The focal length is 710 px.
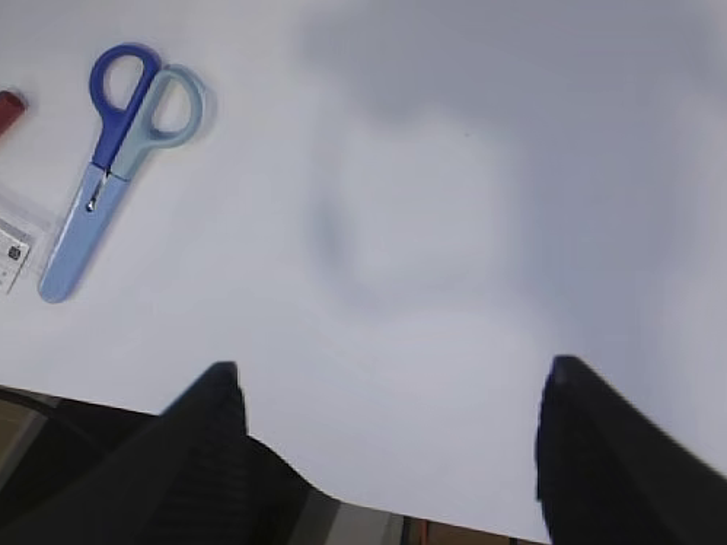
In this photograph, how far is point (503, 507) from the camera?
0.332 metres

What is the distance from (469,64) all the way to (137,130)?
0.480 ft

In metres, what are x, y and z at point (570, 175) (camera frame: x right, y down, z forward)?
(0.088, -0.041, 0.299)

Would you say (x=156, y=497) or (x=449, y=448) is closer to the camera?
(x=156, y=497)

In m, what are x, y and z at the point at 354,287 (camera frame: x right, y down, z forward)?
(-0.004, 0.007, 0.322)

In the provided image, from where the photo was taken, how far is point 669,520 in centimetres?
7.3

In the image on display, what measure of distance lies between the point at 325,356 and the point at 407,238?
0.217 ft

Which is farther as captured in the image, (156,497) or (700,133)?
(700,133)

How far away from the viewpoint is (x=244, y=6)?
1.000 ft

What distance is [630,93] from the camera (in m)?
0.290

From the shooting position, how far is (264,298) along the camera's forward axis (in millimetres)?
328

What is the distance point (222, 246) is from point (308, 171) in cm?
5.3

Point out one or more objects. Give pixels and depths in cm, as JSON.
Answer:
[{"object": "blue scissors", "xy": [117, 168], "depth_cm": 31.8}]

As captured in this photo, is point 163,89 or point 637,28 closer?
point 637,28

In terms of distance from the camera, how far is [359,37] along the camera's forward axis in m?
0.300

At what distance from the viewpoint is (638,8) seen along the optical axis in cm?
28.3

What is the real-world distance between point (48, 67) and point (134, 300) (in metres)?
0.110

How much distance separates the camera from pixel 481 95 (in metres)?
0.298
